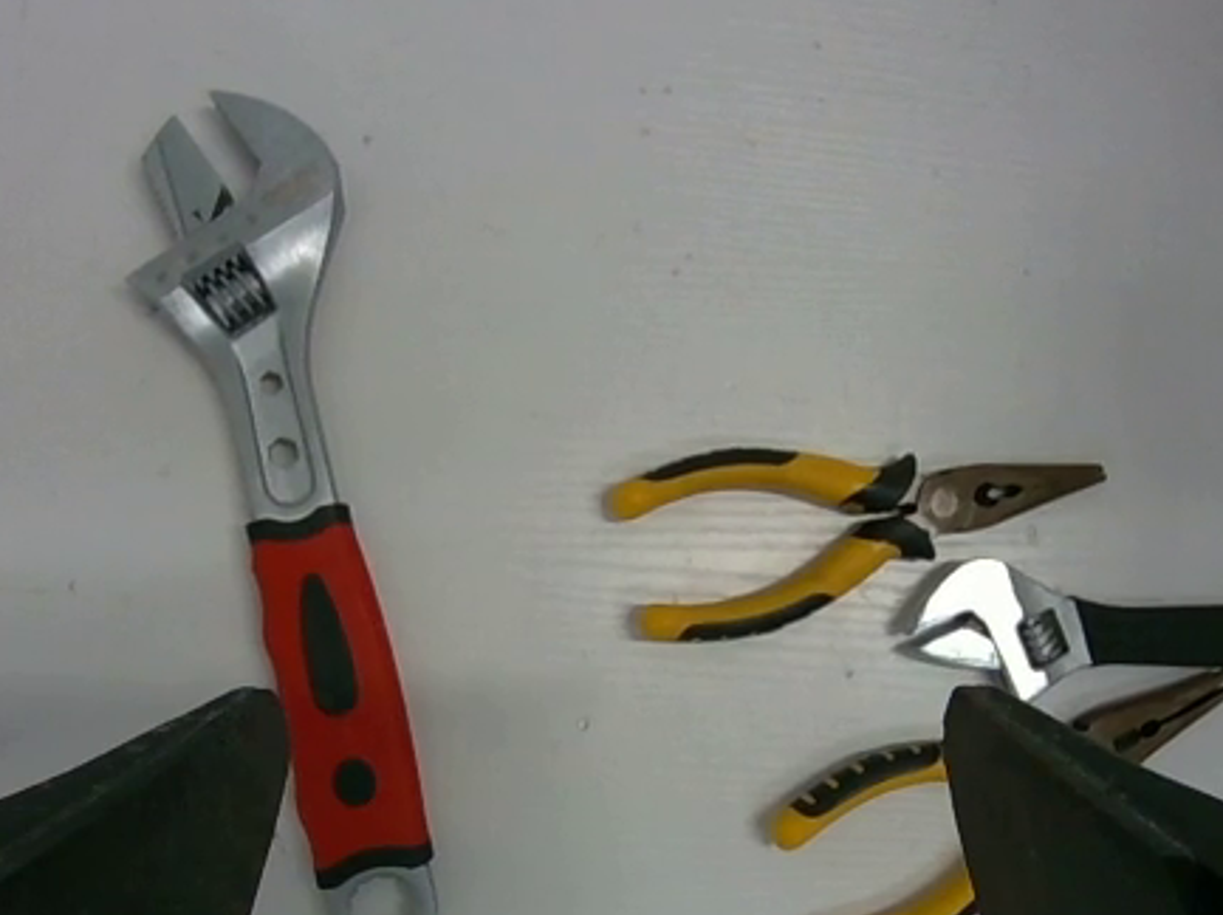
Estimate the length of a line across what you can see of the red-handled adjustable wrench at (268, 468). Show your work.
True size ≈ 23.3 cm
Edge pixels: (218, 93), (326, 900)
Size in pixels = sqrt((326 - 218)^2 + (900 - 93)^2) = 814 px
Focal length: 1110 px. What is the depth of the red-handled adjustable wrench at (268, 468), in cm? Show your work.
Distance from the camera = focal length * true size / size in pixels = 1110 * 23.3 / 814 = 31.8 cm
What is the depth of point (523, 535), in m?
0.335
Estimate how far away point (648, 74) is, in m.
0.345
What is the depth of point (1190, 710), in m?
0.362
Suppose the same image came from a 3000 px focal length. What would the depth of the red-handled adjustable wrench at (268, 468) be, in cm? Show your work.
Distance from the camera = focal length * true size / size in pixels = 3000 * 23.3 / 814 = 85.9 cm
